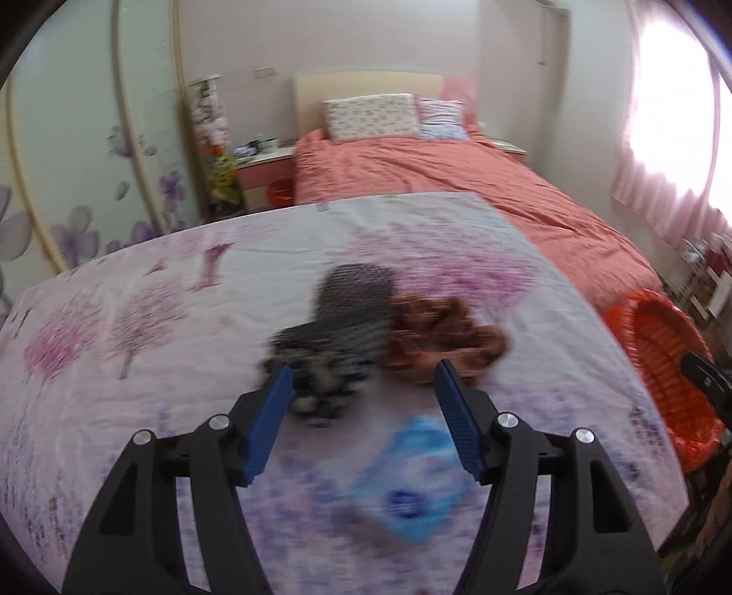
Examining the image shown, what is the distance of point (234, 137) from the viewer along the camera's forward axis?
176.5 cm

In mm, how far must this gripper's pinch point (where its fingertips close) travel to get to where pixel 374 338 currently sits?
52

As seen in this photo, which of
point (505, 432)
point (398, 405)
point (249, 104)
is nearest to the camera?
point (505, 432)

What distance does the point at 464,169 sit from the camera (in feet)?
4.450

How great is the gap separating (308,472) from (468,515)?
105 millimetres

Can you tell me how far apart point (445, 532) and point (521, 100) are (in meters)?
3.157

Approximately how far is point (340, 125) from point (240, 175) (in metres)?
0.768

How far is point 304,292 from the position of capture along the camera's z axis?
27.3 cm

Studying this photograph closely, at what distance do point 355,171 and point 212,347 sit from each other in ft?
4.062

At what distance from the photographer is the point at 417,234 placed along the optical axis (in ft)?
1.141

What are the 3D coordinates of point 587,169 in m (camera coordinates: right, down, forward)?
(2.183, -1.269, 1.894)

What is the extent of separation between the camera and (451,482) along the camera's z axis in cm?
12.9

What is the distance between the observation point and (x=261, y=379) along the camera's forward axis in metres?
0.202

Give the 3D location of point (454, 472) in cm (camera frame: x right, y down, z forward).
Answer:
(5.1, 9.9, 13.2)

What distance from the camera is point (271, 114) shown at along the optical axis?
5.656ft

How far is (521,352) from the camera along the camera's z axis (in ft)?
0.698

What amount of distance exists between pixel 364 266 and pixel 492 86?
8.883 ft

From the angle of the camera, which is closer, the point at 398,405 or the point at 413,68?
the point at 398,405

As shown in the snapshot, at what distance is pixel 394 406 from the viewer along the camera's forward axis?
0.613 feet

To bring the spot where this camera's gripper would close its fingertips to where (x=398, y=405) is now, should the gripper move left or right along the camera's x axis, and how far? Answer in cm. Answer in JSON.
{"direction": "right", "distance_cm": 2.3}

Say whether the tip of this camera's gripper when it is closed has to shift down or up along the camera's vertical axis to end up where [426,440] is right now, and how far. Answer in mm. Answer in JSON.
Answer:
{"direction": "down", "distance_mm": 48}

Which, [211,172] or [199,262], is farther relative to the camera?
[211,172]

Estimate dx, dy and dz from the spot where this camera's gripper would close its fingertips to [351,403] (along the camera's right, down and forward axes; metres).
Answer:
(-0.010, 0.039, 0.059)

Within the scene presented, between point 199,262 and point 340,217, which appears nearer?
point 199,262

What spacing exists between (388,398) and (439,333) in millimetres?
61

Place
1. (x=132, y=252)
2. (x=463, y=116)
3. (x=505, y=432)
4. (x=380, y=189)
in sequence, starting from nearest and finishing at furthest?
(x=505, y=432)
(x=132, y=252)
(x=380, y=189)
(x=463, y=116)

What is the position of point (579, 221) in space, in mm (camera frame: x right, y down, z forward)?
(968, -350, 963)
